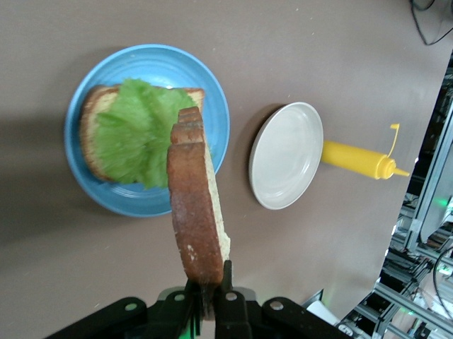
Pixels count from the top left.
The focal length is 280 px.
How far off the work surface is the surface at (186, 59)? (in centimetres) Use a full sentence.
Measured up from the work surface, the surface at (186, 59) is at 2.0 centimetres.

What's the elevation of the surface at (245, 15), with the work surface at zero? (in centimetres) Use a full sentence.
Relative to the work surface, the height of the surface at (245, 15) is 0.0 centimetres.

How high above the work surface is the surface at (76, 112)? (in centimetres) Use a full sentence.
Relative to the work surface, the height of the surface at (76, 112) is 1.8 centimetres.

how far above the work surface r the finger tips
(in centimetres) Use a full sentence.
The fingertips are 21.2 centimetres off the work surface.

